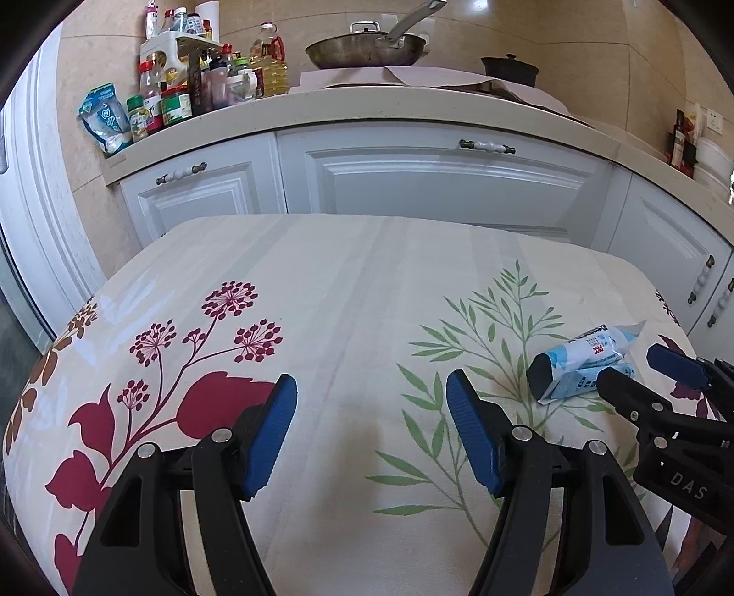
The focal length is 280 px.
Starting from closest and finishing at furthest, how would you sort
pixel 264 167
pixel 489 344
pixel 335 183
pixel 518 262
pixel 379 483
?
pixel 379 483 < pixel 489 344 < pixel 518 262 < pixel 264 167 < pixel 335 183

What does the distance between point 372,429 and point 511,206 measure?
575mm

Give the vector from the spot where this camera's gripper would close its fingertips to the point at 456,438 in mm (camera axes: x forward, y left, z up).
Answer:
(5, -46, -36)

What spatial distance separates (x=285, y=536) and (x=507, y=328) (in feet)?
0.65

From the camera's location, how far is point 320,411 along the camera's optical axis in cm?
15.3

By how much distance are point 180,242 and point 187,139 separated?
8.72 inches

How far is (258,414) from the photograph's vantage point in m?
0.09

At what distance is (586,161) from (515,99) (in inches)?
9.03

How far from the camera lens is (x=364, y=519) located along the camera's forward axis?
0.345 feet

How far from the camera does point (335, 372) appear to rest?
17.3 centimetres

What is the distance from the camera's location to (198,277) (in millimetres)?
264

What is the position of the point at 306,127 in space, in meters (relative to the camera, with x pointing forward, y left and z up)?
(0.405, 0.111, 0.311)

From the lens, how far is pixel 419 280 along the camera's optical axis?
243 mm

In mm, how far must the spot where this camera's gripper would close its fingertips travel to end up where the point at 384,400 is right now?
34

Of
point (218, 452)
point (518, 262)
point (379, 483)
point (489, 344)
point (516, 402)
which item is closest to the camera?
point (218, 452)

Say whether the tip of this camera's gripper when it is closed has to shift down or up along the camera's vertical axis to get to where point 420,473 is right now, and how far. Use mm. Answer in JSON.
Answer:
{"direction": "down", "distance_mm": 49}

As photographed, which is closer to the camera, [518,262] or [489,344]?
[489,344]

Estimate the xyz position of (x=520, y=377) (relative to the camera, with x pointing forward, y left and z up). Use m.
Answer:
(0.164, -0.099, -0.046)

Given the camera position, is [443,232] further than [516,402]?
Yes

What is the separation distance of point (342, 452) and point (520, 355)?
13.5cm

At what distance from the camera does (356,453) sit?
0.435 feet

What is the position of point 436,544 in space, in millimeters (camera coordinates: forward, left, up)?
(93, -30, -110)

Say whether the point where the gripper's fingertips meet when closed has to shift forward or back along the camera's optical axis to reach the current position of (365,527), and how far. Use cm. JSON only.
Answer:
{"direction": "back", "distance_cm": 2.8}

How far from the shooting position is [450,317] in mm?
208

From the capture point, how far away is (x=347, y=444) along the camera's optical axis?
13.6cm

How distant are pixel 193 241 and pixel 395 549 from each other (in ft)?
1.34

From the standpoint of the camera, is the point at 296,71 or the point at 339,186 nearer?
the point at 339,186
